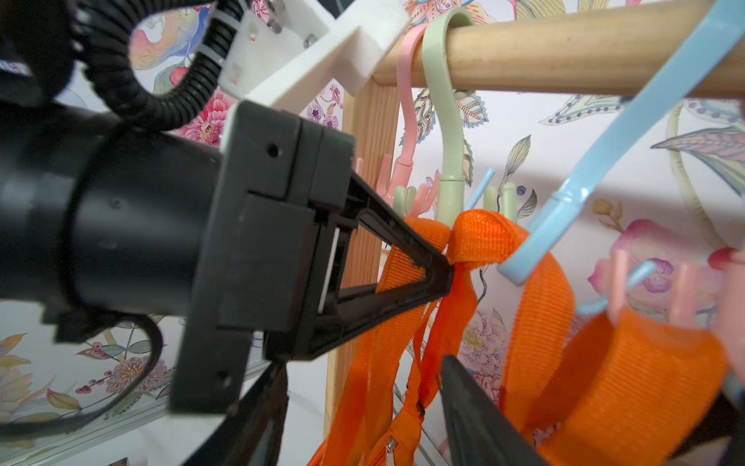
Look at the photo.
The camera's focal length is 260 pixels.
(1) My fingers vs the orange strap near column 629, row 385: how far apart, left to right?
(a) left: 9.4 cm
(b) right: 9.4 cm
Solution: (b) right: 9.4 cm
(2) Depth estimate for the orange strap near column 629, row 385, please.
(a) 9.2 cm
(b) 5.3 cm
(c) 16.0 cm
Solution: (a) 9.2 cm
